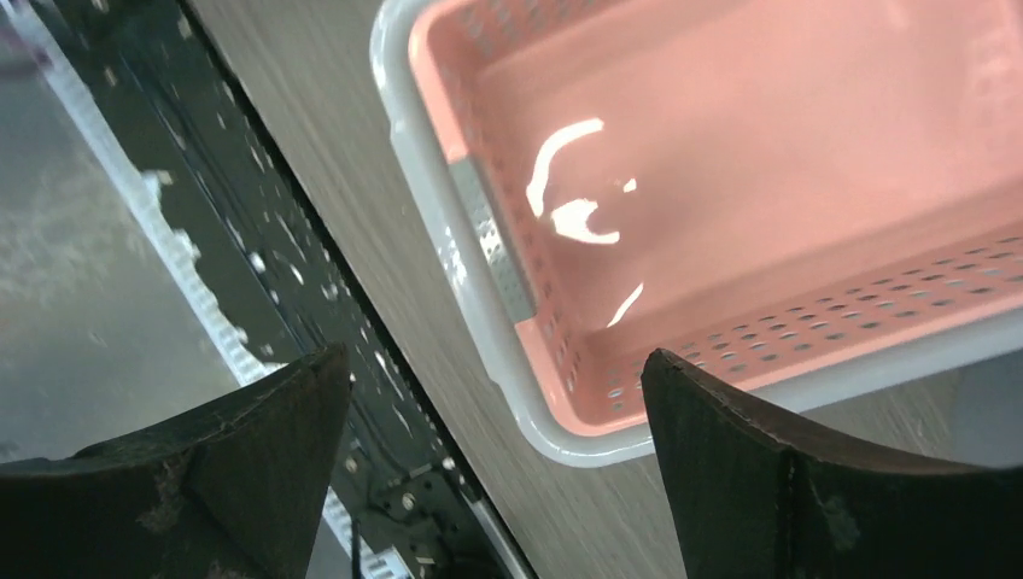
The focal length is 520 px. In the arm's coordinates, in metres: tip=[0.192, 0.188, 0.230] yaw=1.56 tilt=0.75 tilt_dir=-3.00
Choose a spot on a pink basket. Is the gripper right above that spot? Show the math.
Pink basket: at (794, 129)
Going straight down, the gripper lands at: (526, 306)
Error right in the image ≈ 0.145 m
Error up in the image ≈ 0.093 m
Image right, in the arm's axes = (cos(yaw), sin(yaw)) = (cos(1.56), sin(1.56)) = (0.011, 1.000)
Image up, in the arm's axes = (-sin(yaw), cos(yaw)) = (-1.000, 0.011)
Move = error right * image right + error up * image up = 0.145 * (0.011, 1.000) + 0.093 * (-1.000, 0.011) = (-0.091, 0.146) m
Goal = tip + move = (0.192, 0.188) + (-0.091, 0.146) = (0.101, 0.334) m
Length of the move = sqrt((-0.091)^2 + 0.146^2) = 0.172 m
Lined up (within 0.02 m)? 0.172 >= 0.02, so no
